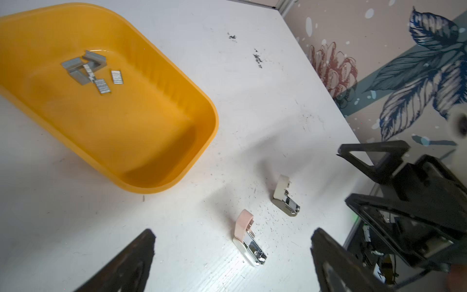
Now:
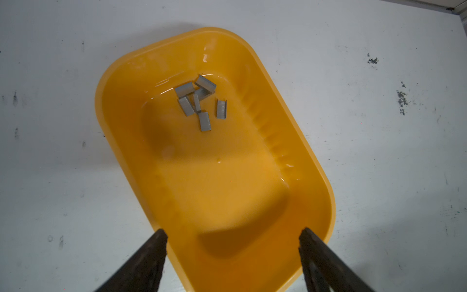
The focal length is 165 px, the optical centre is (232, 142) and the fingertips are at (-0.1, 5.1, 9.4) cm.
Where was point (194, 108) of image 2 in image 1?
[89, 78]
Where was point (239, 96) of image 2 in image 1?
[131, 64]
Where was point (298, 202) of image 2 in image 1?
[201, 128]
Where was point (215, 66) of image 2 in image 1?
[99, 41]
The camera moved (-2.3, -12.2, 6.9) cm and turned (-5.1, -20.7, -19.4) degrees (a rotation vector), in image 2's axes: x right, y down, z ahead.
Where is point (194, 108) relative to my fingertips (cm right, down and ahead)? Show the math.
Match in image 1: (89, 78)
Lens distortion: small
Without the rotation = (89, 78) rotated by (5.1, 20.7, 19.4) degrees = (192, 45)
Parallax in y = 45 - 108 = -63 px
Pixels from centre = 45 - 142 = -97 px
Depth = (focal length * move down - pixels from centre * move ahead) / parallax = (165 * (-12.2) - (-97) * 6.9) / (-63) = (-2013 - (-669.3)) / (-63) = -1343.7 / (-63) = 21.3 cm
Right of the camera: about -5.0 cm
Down from the camera: about -4.1 cm
From the fingertips = (right, down, depth) - fingertips = (-5.0, -4.1, 21.3) - (-0.1, 5.1, 9.4) = (-4.9, -9.2, 11.9) cm
Between the fingers? no
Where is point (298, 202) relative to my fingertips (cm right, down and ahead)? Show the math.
Match in image 1: (201, 128)
Lens distortion: small
Without the rotation = (201, 128) rotated by (5.1, 20.7, 19.4) degrees = (269, 114)
Parallax in y = 114 - 202 = -88 px
Pixels from centre = 114 - 142 = -28 px
Depth = (focal length * move down - pixels from centre * move ahead) / parallax = (165 * (-12.2) - (-28) * 6.9) / (-88) = (-2013 - (-193.2)) / (-88) = -1819.8 / (-88) = 20.7 cm
Right of the camera: about 8.3 cm
Down from the camera: about 7.1 cm
From the fingertips = (right, down, depth) - fingertips = (8.3, 7.1, 20.7) - (-0.1, 5.1, 9.4) = (8.4, 2.0, 11.3) cm
Between the fingers? no
